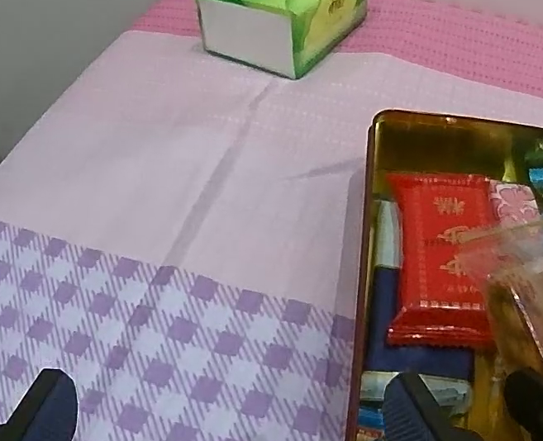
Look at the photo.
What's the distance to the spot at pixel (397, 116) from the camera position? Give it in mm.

289 mm.

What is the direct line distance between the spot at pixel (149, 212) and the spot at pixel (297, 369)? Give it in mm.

136 mm.

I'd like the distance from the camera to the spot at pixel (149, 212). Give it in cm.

30.7 cm.

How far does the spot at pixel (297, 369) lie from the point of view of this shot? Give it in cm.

23.6 cm.

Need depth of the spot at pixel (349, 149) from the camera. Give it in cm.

33.8 cm.

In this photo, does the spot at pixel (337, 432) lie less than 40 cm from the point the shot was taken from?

Yes.

